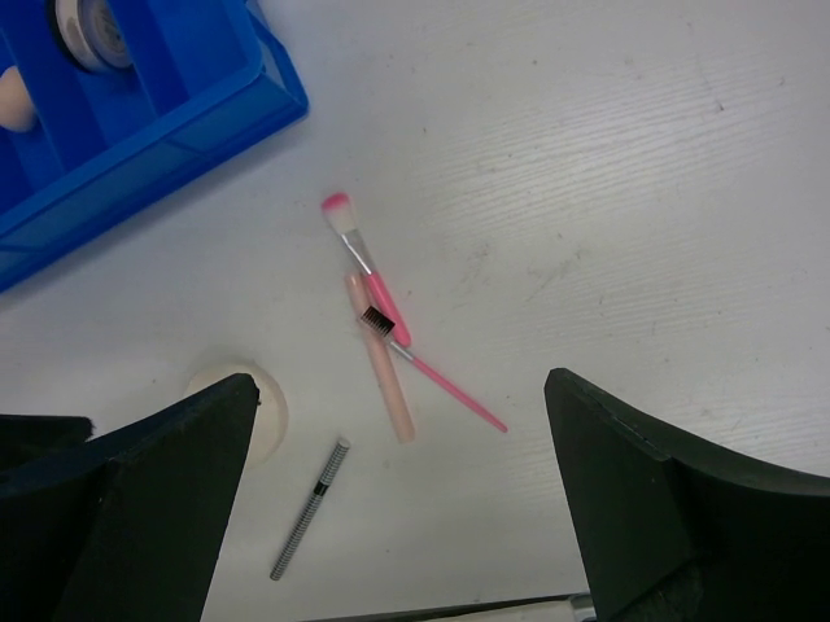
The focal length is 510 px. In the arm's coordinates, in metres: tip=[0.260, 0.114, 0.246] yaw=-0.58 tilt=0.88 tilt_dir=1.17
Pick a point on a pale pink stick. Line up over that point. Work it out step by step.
Pale pink stick: at (376, 346)
Where the gripper would land: (477, 335)
Offset right in the image ≈ -0.073 m
Offset up in the image ≈ -0.007 m
Image right, in the arm's axes = (cos(yaw), sin(yaw)) = (cos(-0.58), sin(-0.58)) = (0.836, -0.548)
Image up, in the arm's axes = (-sin(yaw), cos(yaw)) = (0.548, 0.836)
Move = offset right * image right + offset up * image up = -0.073 * (0.836, -0.548) + (-0.007) * (0.548, 0.836) = (-0.065, 0.034) m
Target = tip + move = (0.260, 0.114) + (-0.065, 0.034) = (0.195, 0.148) m
Length of the move = sqrt((-0.065)^2 + 0.034^2) = 0.073 m
Already lined up (within 0.02 m)? 0.073 >= 0.02, so no
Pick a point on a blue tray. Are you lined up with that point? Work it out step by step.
Blue tray: at (53, 195)
Where the gripper would land: (477, 335)
Offset right in the image ≈ -0.263 m
Offset up in the image ≈ 0.098 m
Image right, in the arm's axes = (cos(yaw), sin(yaw)) = (cos(-0.58), sin(-0.58)) = (0.836, -0.548)
Image up, in the arm's axes = (-sin(yaw), cos(yaw)) = (0.548, 0.836)
Move = offset right * image right + offset up * image up = -0.263 * (0.836, -0.548) + 0.098 * (0.548, 0.836) = (-0.166, 0.226) m
Target = tip + move = (0.260, 0.114) + (-0.166, 0.226) = (0.094, 0.340) m
Length of the move = sqrt((-0.166)^2 + 0.226^2) = 0.280 m
Lined up (within 0.02 m)? 0.280 >= 0.02, so no
